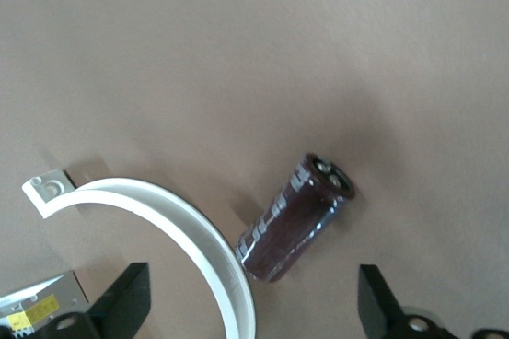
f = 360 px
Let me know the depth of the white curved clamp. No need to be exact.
approximately 19cm
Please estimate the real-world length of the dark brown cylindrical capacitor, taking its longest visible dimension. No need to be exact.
approximately 7cm
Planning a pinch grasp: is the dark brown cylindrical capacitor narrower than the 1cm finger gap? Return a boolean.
false
